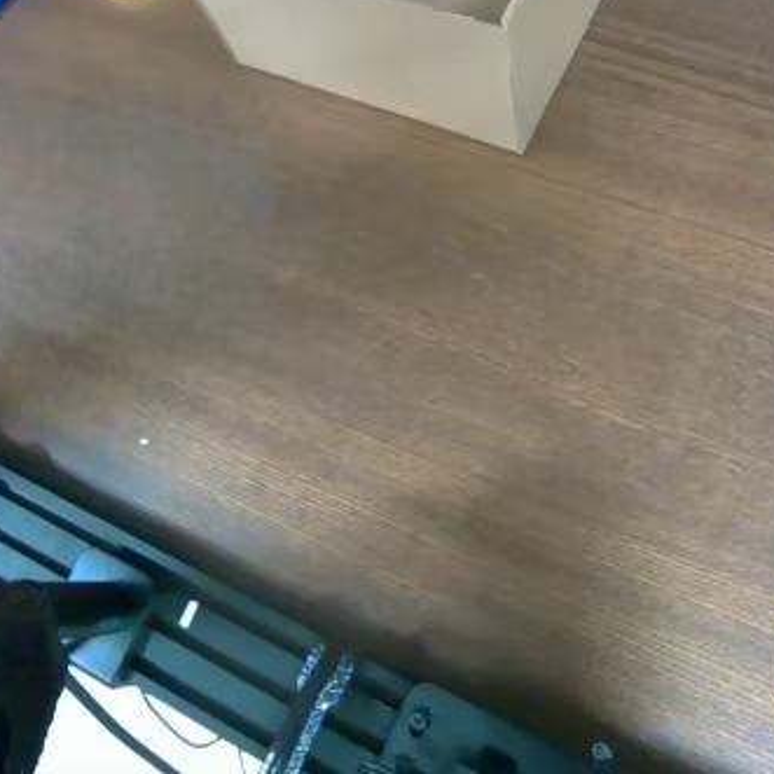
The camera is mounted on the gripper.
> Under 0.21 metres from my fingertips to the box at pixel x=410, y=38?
no
